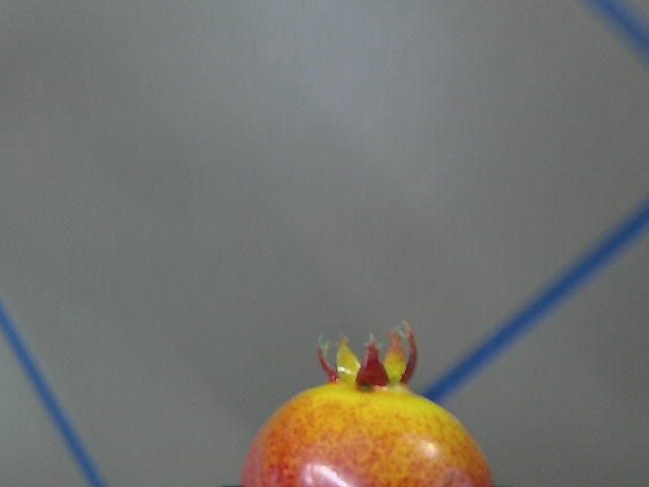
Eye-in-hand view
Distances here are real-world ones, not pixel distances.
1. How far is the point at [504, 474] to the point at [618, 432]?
6.8 centimeters
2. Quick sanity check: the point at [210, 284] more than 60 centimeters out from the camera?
no
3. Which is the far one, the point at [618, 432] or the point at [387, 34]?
the point at [387, 34]
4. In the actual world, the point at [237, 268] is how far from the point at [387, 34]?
18.8 centimeters
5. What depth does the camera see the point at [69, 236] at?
33.9 centimeters
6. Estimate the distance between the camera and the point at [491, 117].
30.7 centimeters
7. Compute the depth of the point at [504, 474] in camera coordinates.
27.7 centimeters
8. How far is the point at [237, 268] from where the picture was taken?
31.8 centimeters
